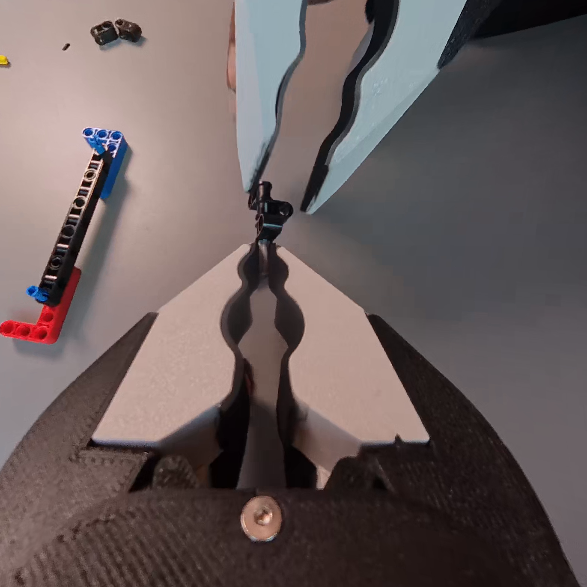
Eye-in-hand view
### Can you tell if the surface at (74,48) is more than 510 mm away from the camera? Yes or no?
No.

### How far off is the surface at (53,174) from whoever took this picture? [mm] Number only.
180

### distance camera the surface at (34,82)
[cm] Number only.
19.7

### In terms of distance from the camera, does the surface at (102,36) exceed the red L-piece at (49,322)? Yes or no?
Yes.

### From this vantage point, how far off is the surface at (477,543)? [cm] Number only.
5.2

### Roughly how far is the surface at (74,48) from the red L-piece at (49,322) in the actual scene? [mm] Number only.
184

